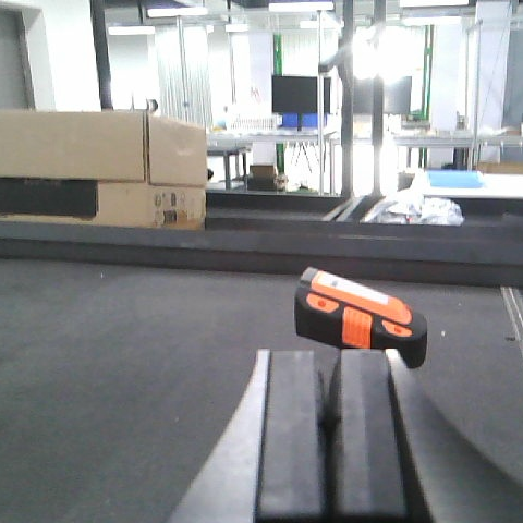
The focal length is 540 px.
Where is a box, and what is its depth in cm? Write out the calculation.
Pixel: (110, 168)
Edge pixels: (90, 222), (93, 112)
Apparent size = √((93 − 90)² + (222 − 112)²) = 110 px
True size ≈ 21.4 cm
Distance from the camera = focal length × true size / apparent size = 540 × 21.4 / 110 = 105.1 cm
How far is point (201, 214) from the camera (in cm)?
127.5
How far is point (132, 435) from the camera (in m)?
0.523
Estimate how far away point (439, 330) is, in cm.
74.4
